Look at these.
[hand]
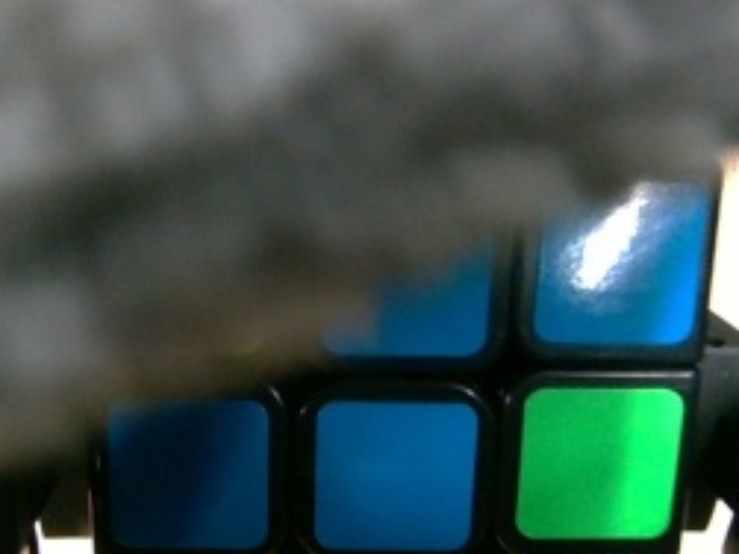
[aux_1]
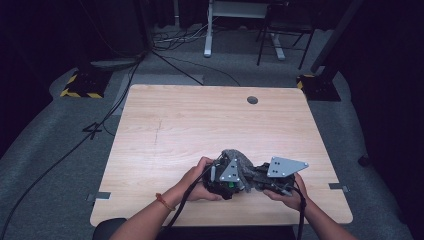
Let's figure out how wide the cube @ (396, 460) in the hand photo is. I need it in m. ~0.017m
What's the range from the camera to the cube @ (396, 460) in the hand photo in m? ~0.068m
